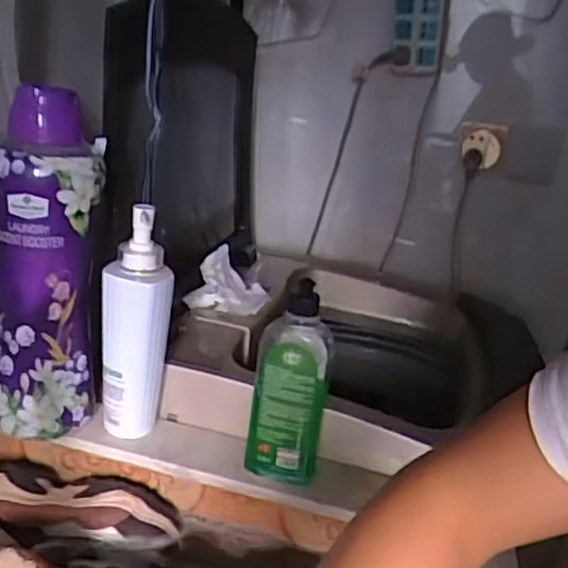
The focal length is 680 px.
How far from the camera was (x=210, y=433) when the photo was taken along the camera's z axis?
78.2cm

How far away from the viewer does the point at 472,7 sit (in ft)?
7.870

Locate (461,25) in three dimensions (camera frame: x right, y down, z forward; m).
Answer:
(0.628, -0.914, 2.401)

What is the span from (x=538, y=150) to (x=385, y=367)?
0.536 meters

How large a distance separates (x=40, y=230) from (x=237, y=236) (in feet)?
2.053

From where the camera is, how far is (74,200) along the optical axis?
0.643 metres

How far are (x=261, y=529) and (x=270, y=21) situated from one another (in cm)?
119.3

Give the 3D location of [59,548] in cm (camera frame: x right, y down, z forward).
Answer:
(-21.8, 25.8, 65.6)

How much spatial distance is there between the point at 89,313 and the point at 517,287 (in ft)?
3.296

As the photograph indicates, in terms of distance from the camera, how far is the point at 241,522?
734 millimetres

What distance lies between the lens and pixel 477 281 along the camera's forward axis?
4.662 ft

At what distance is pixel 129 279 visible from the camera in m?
0.680

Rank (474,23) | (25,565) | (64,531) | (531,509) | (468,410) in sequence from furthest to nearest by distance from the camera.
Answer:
(474,23)
(468,410)
(64,531)
(25,565)
(531,509)

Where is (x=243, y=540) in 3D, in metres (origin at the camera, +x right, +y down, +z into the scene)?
(-0.043, 0.271, 0.717)

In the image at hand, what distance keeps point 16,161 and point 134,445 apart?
1.064ft

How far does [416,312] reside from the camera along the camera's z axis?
1.263m

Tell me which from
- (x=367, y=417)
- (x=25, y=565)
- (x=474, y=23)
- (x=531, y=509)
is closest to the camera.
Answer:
(x=531, y=509)

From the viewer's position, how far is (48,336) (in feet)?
2.245

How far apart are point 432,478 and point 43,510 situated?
47.6cm

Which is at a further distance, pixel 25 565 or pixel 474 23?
pixel 474 23

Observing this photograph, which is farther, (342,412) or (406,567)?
(342,412)

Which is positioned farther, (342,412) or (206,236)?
(206,236)

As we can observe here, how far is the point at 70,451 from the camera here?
2.475 feet
